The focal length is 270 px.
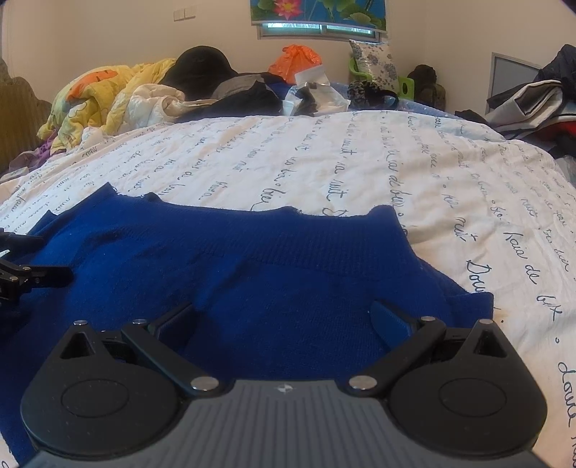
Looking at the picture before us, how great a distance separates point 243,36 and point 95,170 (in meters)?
1.858

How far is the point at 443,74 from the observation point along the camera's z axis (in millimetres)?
1832

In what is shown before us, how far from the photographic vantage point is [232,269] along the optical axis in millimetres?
167

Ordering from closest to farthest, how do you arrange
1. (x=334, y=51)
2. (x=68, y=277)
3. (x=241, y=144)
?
1. (x=68, y=277)
2. (x=241, y=144)
3. (x=334, y=51)

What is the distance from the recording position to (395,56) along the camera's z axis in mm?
1911

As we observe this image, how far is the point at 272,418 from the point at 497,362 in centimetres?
6.2

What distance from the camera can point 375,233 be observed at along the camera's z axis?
0.179 m

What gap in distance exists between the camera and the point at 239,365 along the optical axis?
0.357ft

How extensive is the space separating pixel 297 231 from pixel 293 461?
6.40 inches

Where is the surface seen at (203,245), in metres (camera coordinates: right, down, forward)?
(-0.058, 0.003, 0.187)

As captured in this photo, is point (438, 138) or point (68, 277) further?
point (438, 138)

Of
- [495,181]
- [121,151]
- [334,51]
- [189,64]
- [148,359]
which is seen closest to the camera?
[148,359]

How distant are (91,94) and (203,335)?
0.963 metres

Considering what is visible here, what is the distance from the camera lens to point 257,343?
117mm

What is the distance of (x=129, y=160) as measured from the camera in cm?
41.7

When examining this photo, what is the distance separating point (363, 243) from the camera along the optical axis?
6.82 inches

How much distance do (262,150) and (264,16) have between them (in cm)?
197.3

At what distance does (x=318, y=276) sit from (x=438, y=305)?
0.067m

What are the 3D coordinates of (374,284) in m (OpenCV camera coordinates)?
(0.047, 0.023, 0.135)

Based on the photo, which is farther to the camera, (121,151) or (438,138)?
(121,151)

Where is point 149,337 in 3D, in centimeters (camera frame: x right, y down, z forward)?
(-4.5, 3.2, 7.7)

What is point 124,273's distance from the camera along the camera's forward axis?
15.2 cm

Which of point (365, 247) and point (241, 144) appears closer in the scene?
point (365, 247)
